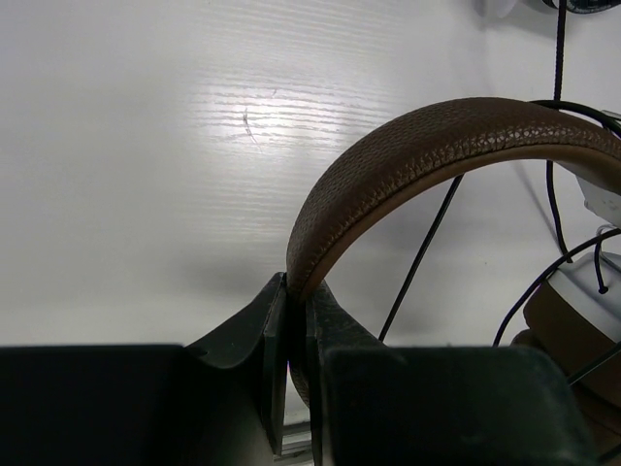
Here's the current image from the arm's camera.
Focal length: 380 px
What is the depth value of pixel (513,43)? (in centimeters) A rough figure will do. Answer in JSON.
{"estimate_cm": 31}

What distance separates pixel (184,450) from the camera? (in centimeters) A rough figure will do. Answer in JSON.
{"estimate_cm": 4}

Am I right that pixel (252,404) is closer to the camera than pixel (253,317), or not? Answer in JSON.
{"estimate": true}

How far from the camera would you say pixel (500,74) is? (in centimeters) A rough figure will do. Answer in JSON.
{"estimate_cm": 31}

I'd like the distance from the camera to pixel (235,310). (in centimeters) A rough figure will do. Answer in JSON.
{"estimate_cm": 23}

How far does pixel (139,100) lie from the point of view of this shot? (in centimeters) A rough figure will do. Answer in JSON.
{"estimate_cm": 21}

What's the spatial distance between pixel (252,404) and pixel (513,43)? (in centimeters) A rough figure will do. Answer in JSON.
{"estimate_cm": 36}

